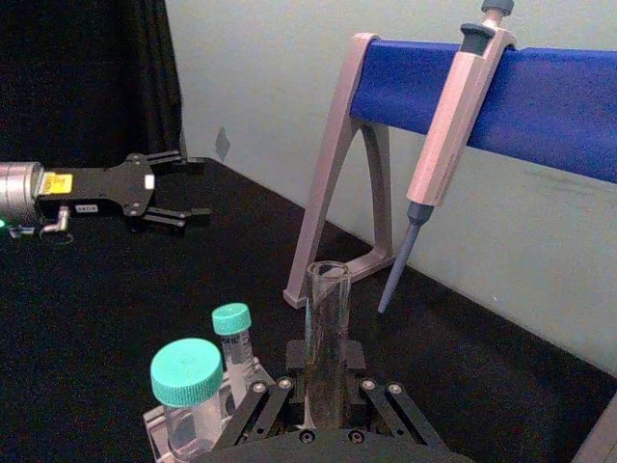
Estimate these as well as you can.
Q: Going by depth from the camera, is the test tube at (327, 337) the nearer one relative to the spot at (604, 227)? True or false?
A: True.
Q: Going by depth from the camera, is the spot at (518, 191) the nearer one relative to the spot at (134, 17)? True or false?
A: True.
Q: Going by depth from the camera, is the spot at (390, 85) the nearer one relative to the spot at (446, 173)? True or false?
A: False.
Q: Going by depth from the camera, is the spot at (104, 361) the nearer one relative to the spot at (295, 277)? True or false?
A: True.
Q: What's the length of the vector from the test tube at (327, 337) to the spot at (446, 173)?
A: 6.9 inches.
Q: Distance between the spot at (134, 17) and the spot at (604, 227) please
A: 36.6 inches.
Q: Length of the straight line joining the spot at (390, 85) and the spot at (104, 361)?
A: 14.0 inches.
